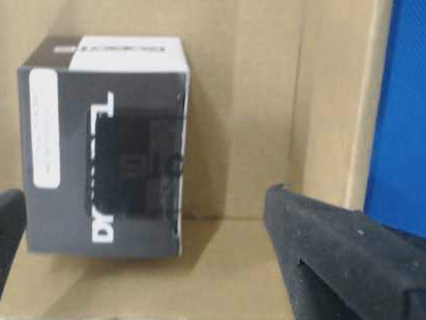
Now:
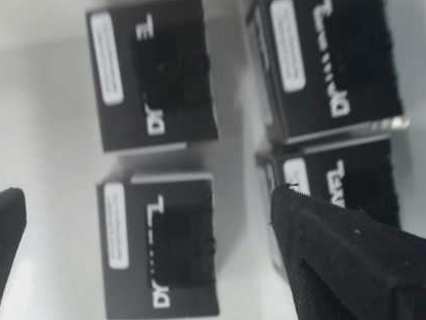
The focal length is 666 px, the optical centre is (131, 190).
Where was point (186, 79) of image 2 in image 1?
out of view
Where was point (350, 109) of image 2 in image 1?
out of view
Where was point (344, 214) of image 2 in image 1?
on the gripper
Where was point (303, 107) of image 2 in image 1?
out of view
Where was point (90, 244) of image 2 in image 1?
out of view
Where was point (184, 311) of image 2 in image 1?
out of view
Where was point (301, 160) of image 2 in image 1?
out of view
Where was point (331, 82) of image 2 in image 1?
out of view
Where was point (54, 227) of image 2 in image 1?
out of view
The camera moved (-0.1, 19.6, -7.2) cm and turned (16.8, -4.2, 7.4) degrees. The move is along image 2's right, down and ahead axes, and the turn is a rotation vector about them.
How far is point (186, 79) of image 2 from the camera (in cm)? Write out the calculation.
Match in image 1: out of view, so can't triangulate
Depth by eye ≈ 26.5 cm
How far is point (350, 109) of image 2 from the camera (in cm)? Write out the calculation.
Match in image 1: out of view, so can't triangulate
Depth by eye ≈ 26.4 cm
